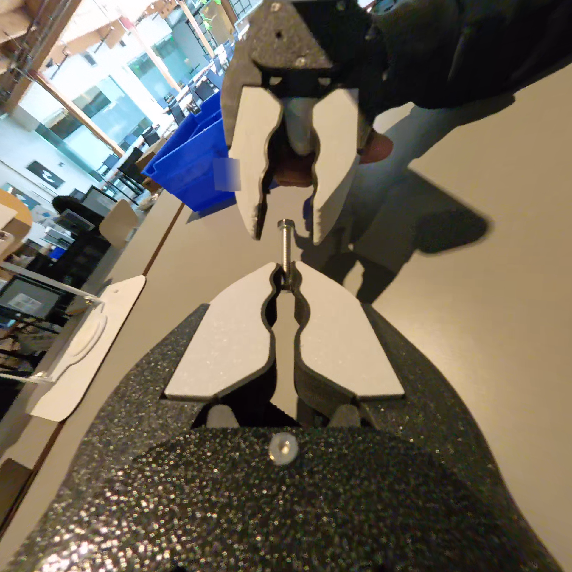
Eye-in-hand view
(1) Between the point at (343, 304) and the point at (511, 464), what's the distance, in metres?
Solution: 0.104 m
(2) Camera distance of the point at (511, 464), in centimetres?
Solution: 10.5 cm
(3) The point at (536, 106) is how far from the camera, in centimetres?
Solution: 20.1 cm
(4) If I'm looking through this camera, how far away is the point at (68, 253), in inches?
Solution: 79.7 in
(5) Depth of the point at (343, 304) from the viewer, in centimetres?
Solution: 9.7 cm
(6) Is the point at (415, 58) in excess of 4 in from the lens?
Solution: yes
